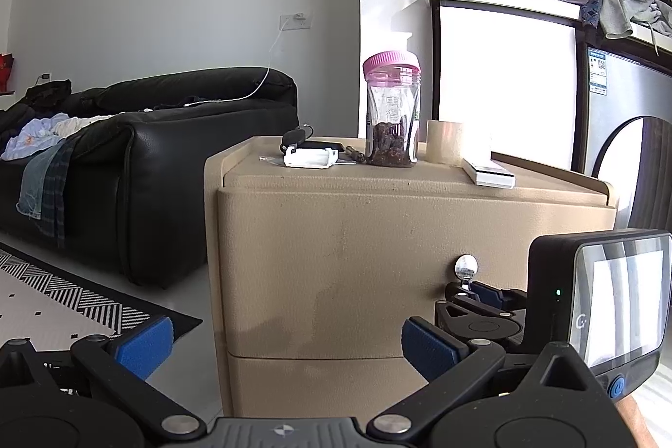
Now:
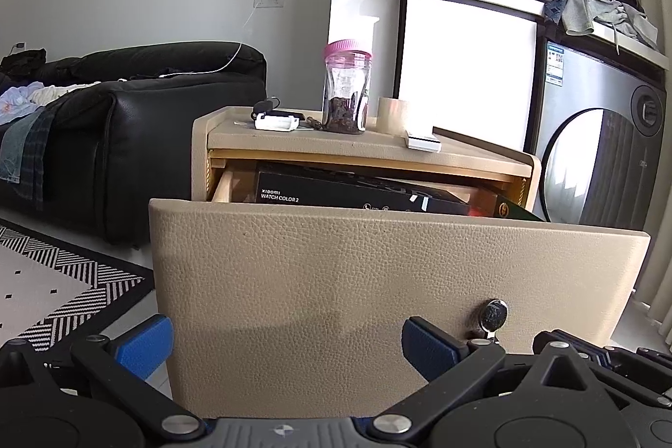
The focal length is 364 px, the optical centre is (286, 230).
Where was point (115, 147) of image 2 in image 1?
[136, 183]
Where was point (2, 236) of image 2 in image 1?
[25, 273]
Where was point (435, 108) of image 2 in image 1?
[477, 127]
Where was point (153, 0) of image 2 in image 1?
[176, 27]
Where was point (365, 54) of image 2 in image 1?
[412, 68]
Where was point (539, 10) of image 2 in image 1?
[576, 14]
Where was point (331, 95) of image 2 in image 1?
[375, 120]
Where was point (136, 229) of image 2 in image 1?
[162, 269]
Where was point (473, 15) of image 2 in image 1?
[510, 23]
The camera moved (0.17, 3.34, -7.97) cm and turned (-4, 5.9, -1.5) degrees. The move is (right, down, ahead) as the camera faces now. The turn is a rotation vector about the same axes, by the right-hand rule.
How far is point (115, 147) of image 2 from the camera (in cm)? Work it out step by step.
Same point in image 1: (136, 183)
Lens distortion: too large to triangulate
Estimated depth ~ 85.1 cm
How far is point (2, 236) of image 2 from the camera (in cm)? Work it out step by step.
Same point in image 1: (25, 273)
Lens distortion: too large to triangulate
Estimated depth ~ 102.9 cm
